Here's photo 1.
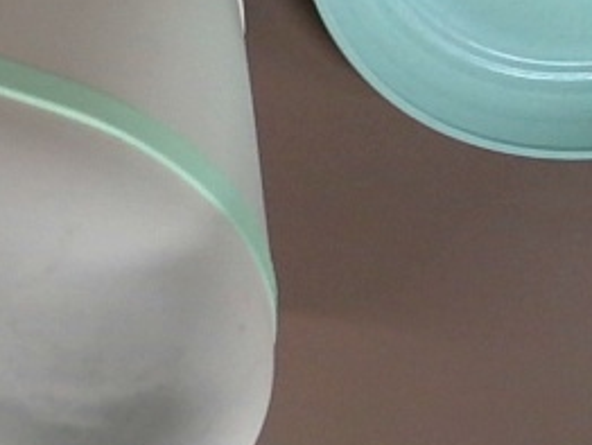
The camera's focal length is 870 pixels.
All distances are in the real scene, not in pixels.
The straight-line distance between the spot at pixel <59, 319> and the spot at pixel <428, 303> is 27.8 cm.
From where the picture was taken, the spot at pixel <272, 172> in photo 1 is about 33.6 cm away.
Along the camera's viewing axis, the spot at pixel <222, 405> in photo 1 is 14.8 cm out.
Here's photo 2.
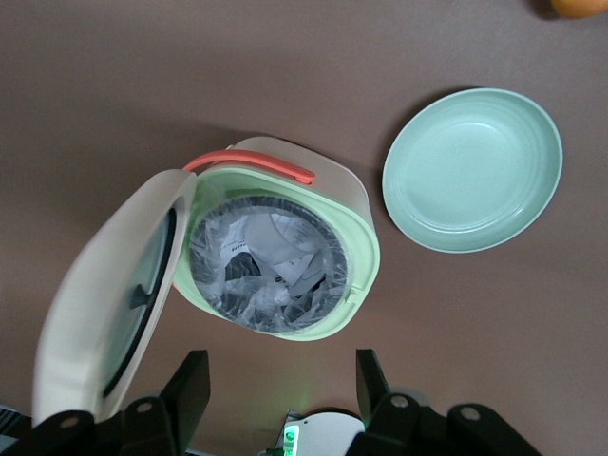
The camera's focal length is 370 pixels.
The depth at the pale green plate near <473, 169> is 43.6 cm.
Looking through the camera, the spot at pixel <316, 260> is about 33.6 cm away.
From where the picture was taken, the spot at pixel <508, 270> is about 49.7 cm away.
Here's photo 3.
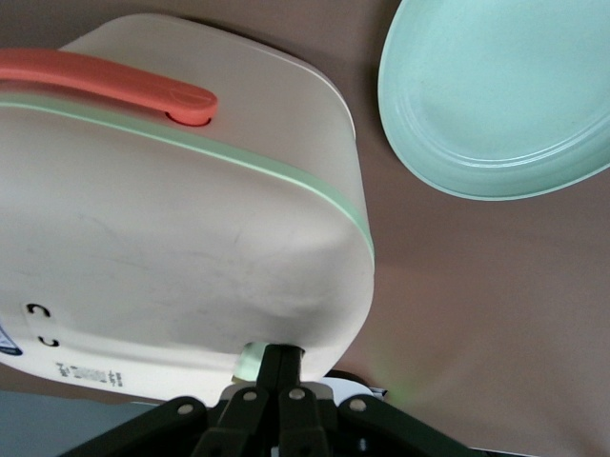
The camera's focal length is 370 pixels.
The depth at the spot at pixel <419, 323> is 45.2 cm.
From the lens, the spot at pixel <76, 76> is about 12.2 cm away.
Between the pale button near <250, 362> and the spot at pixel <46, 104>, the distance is 12.2 cm.
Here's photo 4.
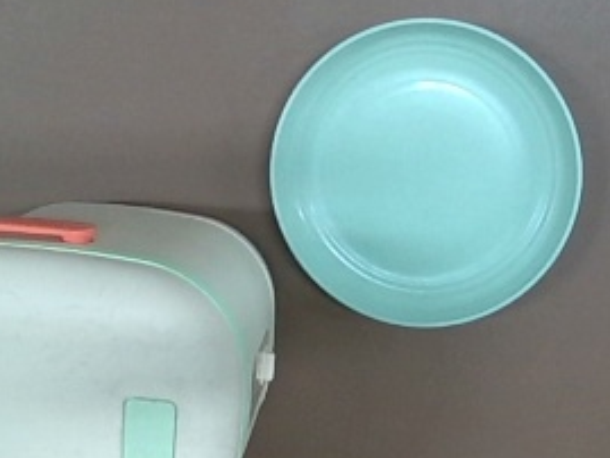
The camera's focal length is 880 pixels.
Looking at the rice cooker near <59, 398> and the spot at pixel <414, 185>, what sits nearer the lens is the rice cooker near <59, 398>.
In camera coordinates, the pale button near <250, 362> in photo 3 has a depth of 15.7 cm.
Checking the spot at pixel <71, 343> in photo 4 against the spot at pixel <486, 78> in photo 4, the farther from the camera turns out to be the spot at pixel <486, 78> in photo 4.
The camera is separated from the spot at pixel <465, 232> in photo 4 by 57.8 cm.
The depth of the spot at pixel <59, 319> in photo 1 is 12.8 cm.
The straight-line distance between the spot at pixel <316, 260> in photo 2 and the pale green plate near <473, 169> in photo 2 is 23.7 cm.
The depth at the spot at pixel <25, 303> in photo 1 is 12.5 cm.
